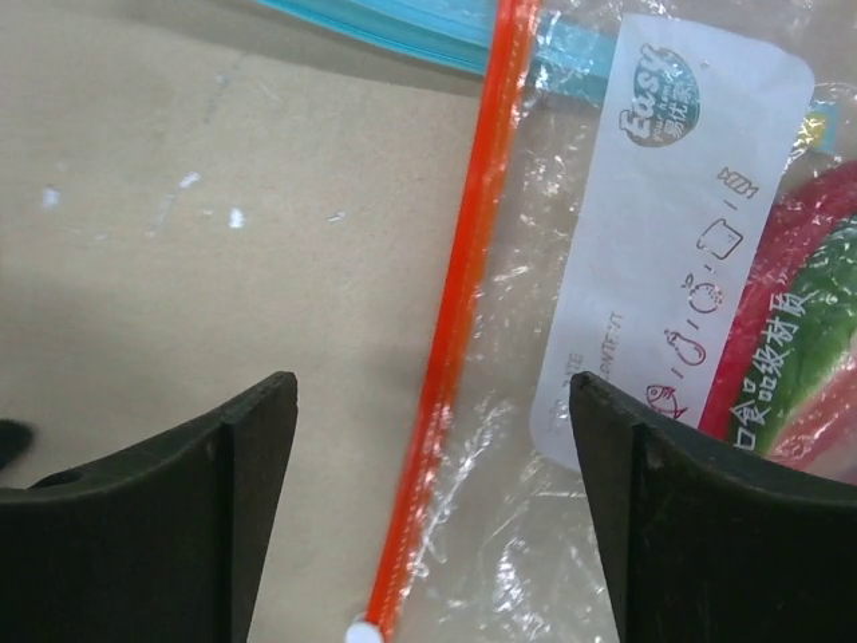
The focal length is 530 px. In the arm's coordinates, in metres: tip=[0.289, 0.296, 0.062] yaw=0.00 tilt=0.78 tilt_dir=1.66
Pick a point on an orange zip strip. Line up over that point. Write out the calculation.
Orange zip strip: pixel (426, 429)
Where the gripper would land: (444, 358)
Offset right in the image ≈ -0.007 m
Offset up in the image ≈ -0.027 m
Image right, in the arm's axes = (cos(yaw), sin(yaw)) = (cos(0.00), sin(0.00)) = (1.000, 0.000)
Image up, in the arm's axes = (-sin(yaw), cos(yaw)) = (0.000, 1.000)
Move = offset right × image right + offset up × image up = -0.007 × (1.000, 0.000) + (-0.027) × (0.000, 1.000) = (-0.007, -0.027) m
Target = tip + move = (0.289, 0.296) + (-0.007, -0.027) = (0.282, 0.269) m
Distance to move = √((-0.007)² + (-0.027)²) = 0.028 m
Lined up before moving (within 0.02 m)? 0.028 ≥ 0.02, so no
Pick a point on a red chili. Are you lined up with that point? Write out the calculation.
Red chili: pixel (808, 213)
Where the gripper would land: (444, 358)
Offset right in the image ≈ 0.120 m
Offset up in the image ≈ 0.051 m
Image right, in the arm's axes = (cos(yaw), sin(yaw)) = (cos(0.00), sin(0.00)) = (1.000, 0.000)
Image up, in the arm's axes = (-sin(yaw), cos(yaw)) = (0.000, 1.000)
Move = offset right × image right + offset up × image up = 0.120 × (1.000, 0.000) + 0.051 × (0.000, 1.000) = (0.120, 0.051) m
Target = tip + move = (0.289, 0.296) + (0.120, 0.051) = (0.409, 0.347) m
Distance to move = √(0.120² + 0.051²) = 0.130 m
Lined up (within 0.02 m)? 0.130 ≥ 0.02, so no
